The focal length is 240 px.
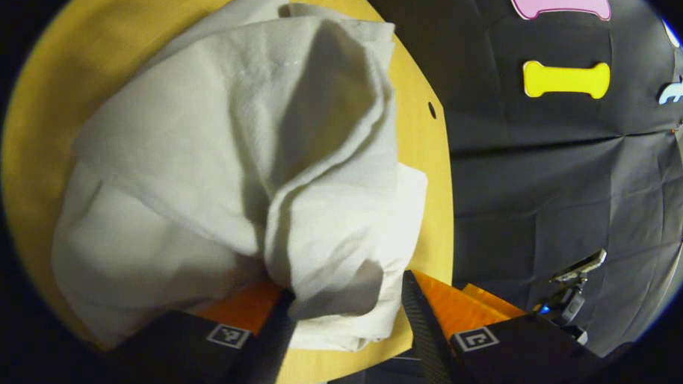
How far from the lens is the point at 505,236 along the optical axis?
71.0cm

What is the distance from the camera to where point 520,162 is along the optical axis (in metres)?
0.661

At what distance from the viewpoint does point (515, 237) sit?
2.278ft

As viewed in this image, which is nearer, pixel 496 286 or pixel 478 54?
pixel 478 54

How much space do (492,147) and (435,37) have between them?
50.4 centimetres

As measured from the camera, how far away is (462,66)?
0.451 m

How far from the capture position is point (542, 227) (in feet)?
2.108

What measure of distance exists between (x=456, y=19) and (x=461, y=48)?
0.095 meters

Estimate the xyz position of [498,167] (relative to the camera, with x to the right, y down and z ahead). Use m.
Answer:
(0.542, -0.085, 0.699)

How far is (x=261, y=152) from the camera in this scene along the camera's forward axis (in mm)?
106

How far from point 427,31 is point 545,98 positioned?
396 millimetres

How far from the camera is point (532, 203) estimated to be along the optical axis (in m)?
0.654

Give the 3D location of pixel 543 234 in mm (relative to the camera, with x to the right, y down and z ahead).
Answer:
(737, 205, 640)

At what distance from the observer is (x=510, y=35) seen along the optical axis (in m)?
0.297

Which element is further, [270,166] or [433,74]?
[433,74]

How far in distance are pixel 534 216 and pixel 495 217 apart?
0.523 feet

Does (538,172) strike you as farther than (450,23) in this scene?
Yes

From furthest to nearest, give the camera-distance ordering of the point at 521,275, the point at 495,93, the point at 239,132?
1. the point at 521,275
2. the point at 495,93
3. the point at 239,132

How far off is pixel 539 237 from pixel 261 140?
96.4cm

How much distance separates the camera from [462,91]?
0.543 m

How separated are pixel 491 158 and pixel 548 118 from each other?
27.0 cm

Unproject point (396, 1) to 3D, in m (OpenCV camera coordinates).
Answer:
(0.101, -0.420, 0.315)

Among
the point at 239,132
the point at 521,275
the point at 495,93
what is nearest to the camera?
the point at 239,132
